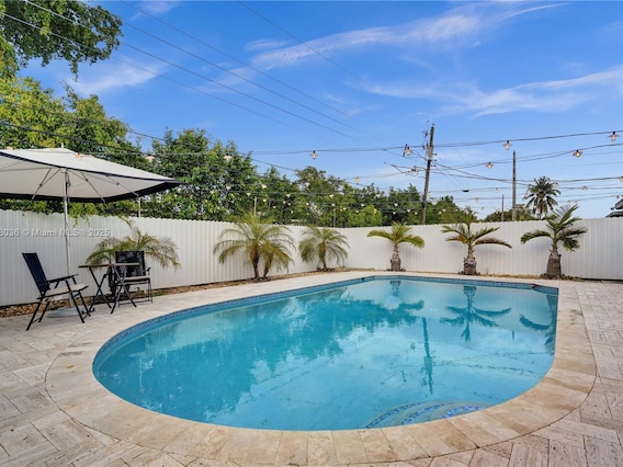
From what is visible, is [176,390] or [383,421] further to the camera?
[176,390]

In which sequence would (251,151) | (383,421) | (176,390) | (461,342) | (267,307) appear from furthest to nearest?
(251,151), (267,307), (461,342), (176,390), (383,421)

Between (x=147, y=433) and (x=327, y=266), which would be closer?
(x=147, y=433)

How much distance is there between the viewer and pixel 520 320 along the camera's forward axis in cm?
630

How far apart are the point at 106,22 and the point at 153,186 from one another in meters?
9.06

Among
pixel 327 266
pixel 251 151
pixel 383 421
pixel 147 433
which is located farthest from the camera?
pixel 251 151

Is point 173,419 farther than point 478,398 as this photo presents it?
No

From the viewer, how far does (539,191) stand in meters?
27.7

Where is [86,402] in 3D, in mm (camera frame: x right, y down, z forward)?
(-1665, 1254, 2582)

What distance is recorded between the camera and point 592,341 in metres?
3.88

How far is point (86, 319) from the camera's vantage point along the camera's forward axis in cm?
533

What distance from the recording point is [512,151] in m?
17.5

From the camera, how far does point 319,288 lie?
967cm

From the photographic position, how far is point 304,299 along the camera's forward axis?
8413mm

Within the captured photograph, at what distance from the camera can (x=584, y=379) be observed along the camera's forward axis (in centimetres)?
282

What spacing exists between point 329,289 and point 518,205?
27.7m

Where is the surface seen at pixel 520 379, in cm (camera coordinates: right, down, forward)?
(223, 156, 360)

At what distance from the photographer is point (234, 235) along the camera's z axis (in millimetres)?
10244

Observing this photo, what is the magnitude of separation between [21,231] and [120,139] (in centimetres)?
772

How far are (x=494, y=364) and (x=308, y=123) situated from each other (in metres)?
11.3

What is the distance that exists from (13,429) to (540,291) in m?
10.5

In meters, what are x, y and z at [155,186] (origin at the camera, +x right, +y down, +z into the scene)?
(-2.82, -0.84, 6.28)

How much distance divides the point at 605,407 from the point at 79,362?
14.8ft
